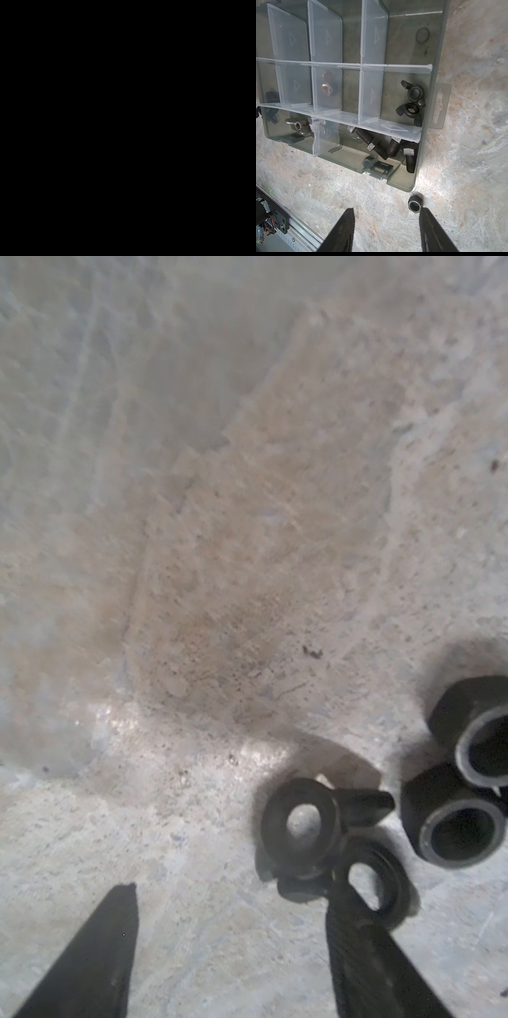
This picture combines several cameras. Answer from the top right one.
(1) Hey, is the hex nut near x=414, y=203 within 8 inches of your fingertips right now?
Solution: Yes.
